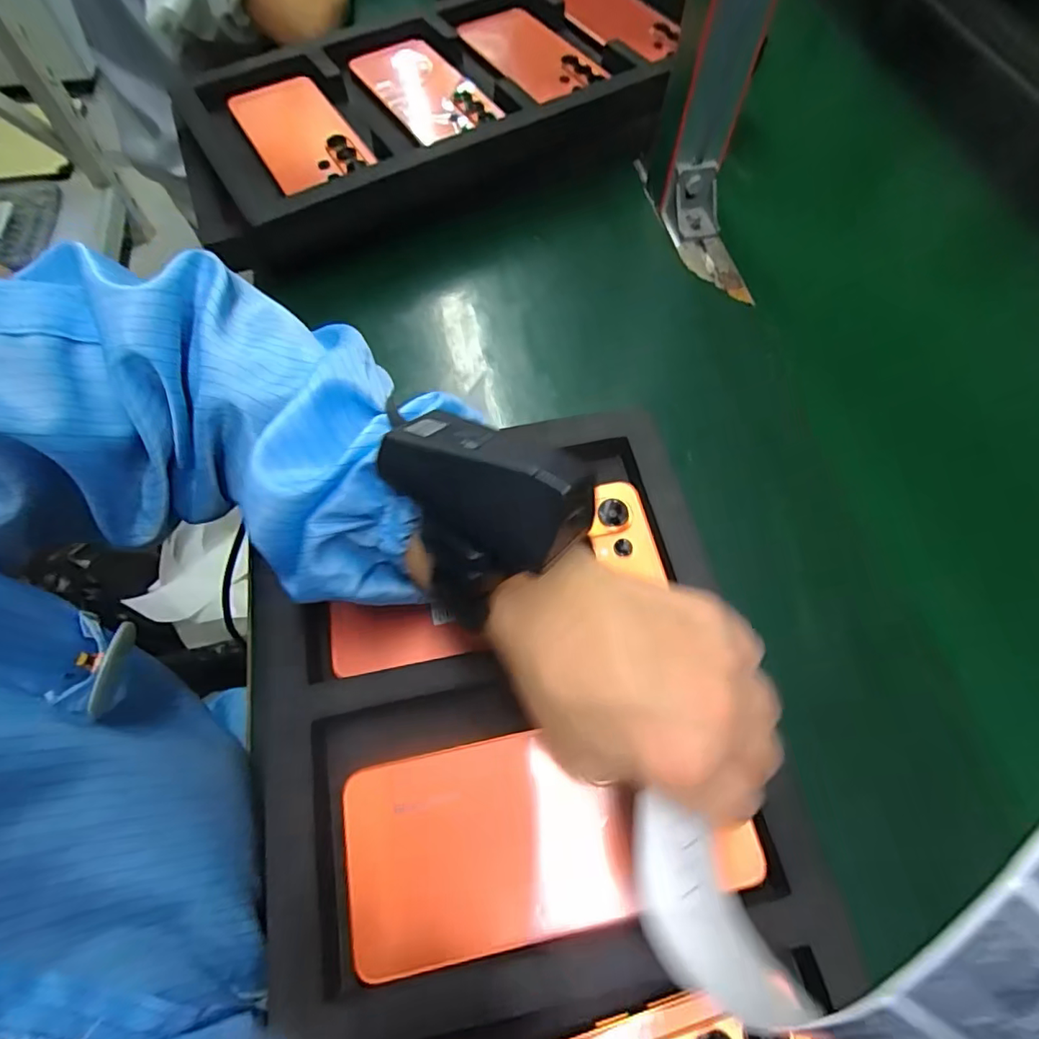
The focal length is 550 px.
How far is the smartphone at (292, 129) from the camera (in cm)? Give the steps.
Edge pixels: (227, 101), (377, 160)
Real size across the line of sight ≈ 13.0 cm
Apparent size = √((377 - 227)² + (160 - 101)²) = 161 px
Depth = focal length · real size / apparent size = 550 · 13.0 / 161 = 44.4 cm
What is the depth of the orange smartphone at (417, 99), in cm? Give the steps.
Edge pixels: (349, 62), (504, 115)
Real size across the line of sight ≈ 14.2 cm
Apparent size = √((504 - 349)² + (115 - 62)²) = 164 px
Depth = focal length · real size / apparent size = 550 · 14.2 / 164 = 47.6 cm
